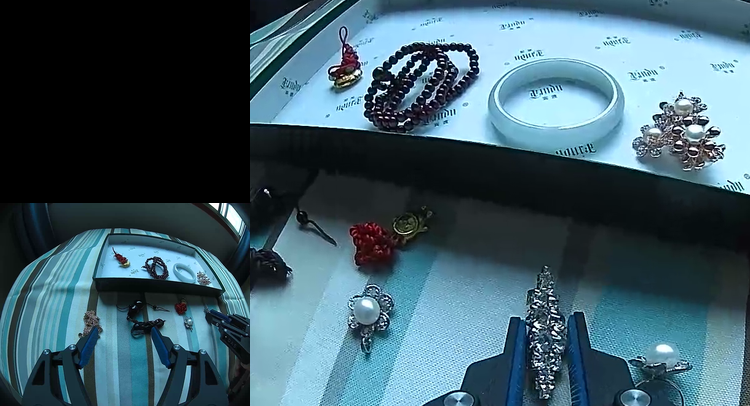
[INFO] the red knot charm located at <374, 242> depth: 14.8 cm.
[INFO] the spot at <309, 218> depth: 17.7 cm.
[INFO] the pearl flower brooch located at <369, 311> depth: 13.3 cm.
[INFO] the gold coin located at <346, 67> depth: 23.8 cm.
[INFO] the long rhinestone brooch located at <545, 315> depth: 12.3 cm.
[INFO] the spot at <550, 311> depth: 12.4 cm.
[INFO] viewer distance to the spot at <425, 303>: 13.9 cm.
